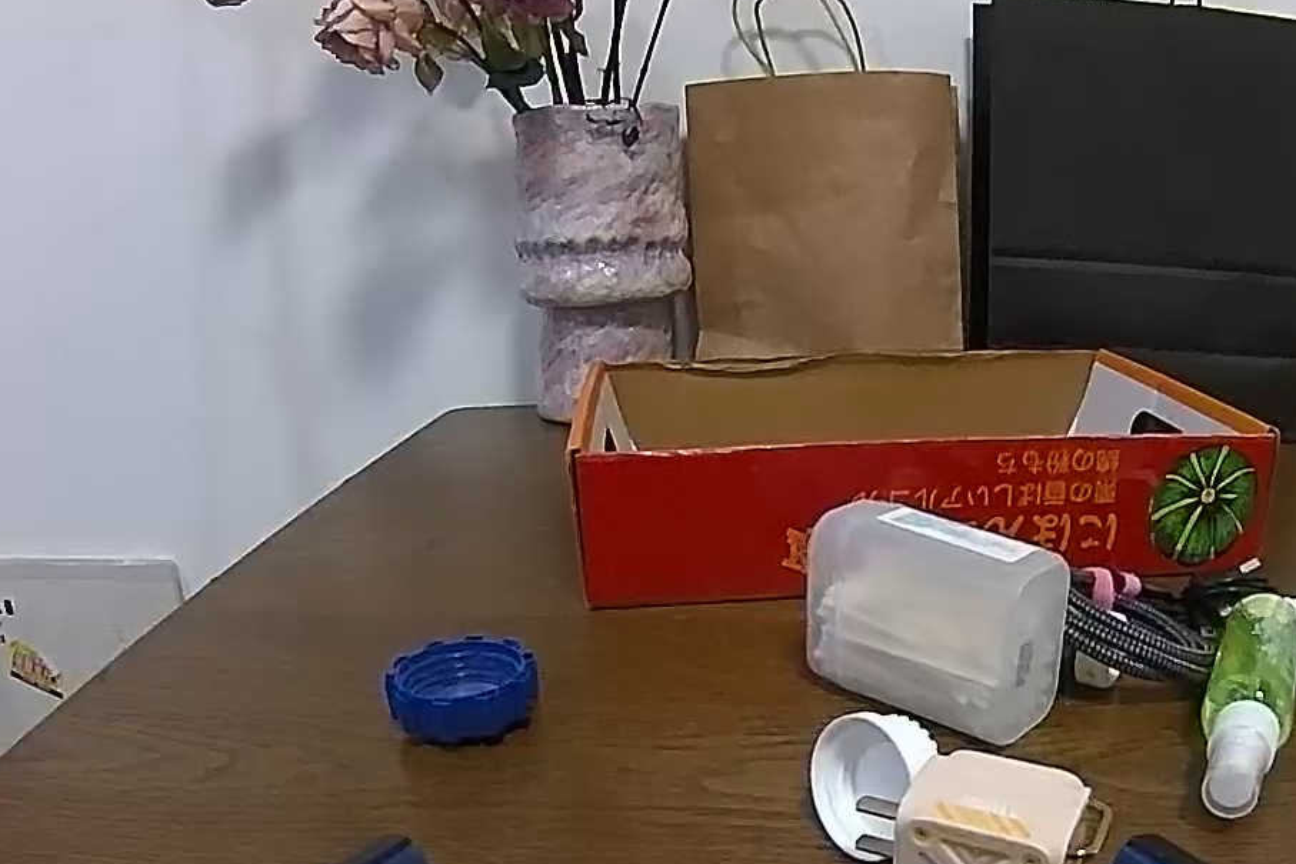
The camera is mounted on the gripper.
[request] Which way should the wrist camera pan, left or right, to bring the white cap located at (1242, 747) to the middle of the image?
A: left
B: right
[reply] B: right
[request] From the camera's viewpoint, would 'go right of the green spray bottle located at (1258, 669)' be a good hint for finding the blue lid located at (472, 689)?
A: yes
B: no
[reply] B: no
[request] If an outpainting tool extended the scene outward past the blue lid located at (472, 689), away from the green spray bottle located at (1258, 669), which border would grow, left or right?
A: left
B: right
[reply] A: left
